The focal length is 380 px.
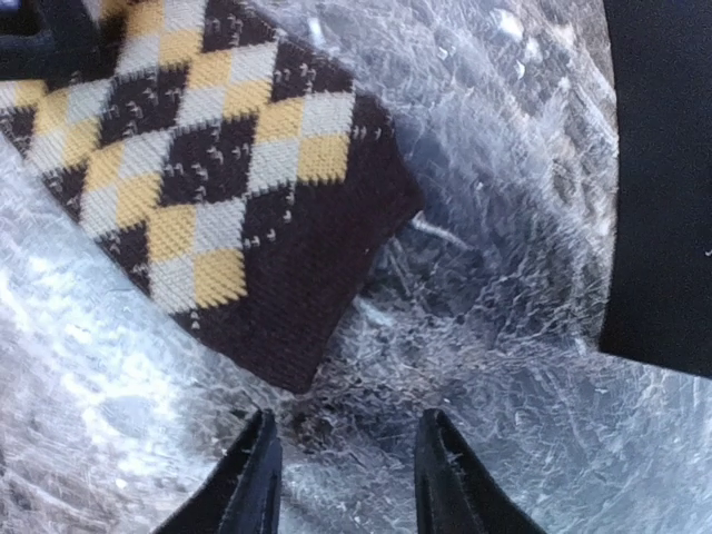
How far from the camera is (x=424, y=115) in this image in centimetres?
11.8

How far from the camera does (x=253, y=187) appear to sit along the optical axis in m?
0.09

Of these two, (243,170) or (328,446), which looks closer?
(243,170)

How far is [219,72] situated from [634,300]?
16.8cm

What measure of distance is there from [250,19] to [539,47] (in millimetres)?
118

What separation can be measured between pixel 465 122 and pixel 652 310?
0.334 feet

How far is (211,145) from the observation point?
8.9 centimetres

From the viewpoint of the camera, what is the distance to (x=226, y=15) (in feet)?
0.30

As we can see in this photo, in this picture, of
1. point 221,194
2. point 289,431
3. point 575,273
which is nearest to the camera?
point 221,194

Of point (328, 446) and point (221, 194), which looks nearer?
point (221, 194)

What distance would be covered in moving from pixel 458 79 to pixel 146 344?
0.14m

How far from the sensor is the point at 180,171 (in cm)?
8.6

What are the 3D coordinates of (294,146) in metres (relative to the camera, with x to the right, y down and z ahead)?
(-0.013, -0.029, 0.090)

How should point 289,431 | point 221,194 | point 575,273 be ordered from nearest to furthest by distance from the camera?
point 221,194 → point 289,431 → point 575,273

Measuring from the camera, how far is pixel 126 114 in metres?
0.09

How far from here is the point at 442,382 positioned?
12.0cm

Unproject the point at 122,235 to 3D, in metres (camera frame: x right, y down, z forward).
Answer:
(-0.054, -0.007, 0.081)

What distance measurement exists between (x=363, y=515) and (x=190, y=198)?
0.12 m

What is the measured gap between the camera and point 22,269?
0.293ft

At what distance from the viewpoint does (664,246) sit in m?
0.11

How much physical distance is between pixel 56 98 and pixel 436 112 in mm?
121

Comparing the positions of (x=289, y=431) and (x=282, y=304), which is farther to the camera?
(x=289, y=431)

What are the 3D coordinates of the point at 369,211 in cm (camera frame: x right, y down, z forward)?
(0.6, -1.4, 9.8)
